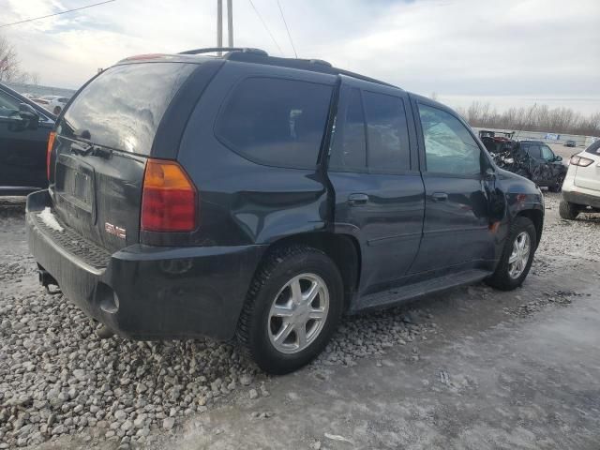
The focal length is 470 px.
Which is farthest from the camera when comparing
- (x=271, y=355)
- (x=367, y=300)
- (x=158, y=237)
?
(x=367, y=300)

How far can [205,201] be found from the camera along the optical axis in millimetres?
2328

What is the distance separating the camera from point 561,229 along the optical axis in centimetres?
884

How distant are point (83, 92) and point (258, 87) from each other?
1.38m

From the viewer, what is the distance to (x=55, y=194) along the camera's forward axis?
317cm

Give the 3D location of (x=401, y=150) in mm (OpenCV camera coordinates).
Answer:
(736, -540, 3416)

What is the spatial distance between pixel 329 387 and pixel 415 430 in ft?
1.83

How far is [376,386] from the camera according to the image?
113 inches

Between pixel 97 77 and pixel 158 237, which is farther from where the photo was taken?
pixel 97 77

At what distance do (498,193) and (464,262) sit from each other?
2.39 ft

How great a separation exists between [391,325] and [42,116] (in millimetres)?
5104

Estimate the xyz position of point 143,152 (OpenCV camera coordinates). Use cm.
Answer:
(-77, -36, 233)

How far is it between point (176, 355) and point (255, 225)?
3.66ft

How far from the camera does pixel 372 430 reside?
96.3 inches

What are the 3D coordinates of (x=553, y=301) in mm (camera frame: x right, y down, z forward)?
(2534, 764, 4715)

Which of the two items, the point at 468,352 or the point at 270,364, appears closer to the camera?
the point at 270,364

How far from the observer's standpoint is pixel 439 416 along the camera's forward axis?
103 inches

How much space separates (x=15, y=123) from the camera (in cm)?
582

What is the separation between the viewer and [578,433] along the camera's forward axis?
102 inches

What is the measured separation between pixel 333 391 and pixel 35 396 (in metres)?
1.62

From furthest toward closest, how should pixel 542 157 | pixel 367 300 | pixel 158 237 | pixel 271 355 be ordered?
pixel 542 157 → pixel 367 300 → pixel 271 355 → pixel 158 237

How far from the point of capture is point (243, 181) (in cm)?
245

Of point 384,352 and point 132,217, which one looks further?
point 384,352
